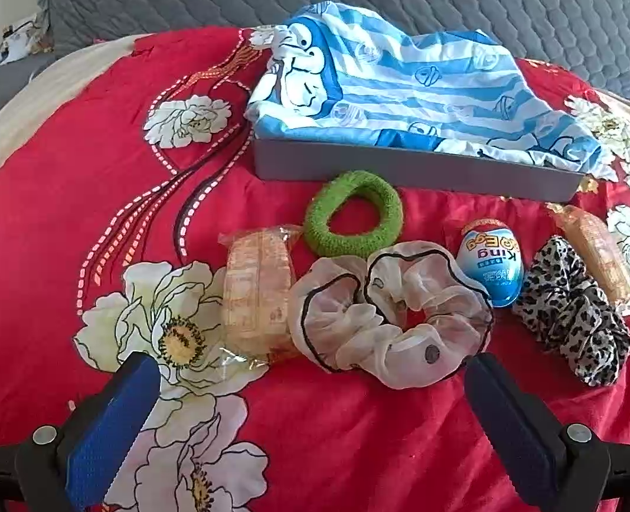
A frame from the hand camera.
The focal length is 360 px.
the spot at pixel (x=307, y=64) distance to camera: 33 cm
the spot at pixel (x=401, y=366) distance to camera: 16 cm
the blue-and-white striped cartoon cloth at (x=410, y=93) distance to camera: 39 cm
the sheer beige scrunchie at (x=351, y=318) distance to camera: 18 cm
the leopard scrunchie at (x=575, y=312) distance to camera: 17 cm
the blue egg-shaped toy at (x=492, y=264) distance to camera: 20 cm
